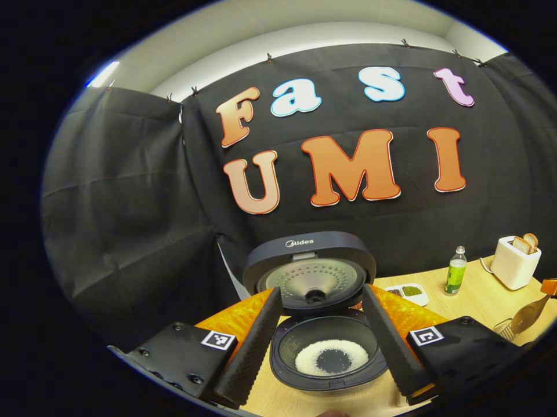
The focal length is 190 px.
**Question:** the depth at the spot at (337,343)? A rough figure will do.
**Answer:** 13 in.

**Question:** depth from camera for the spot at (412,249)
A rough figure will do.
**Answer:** 24 in.

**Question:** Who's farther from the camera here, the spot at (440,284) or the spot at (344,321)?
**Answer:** The spot at (440,284).

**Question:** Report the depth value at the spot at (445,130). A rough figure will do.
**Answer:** 18 in.

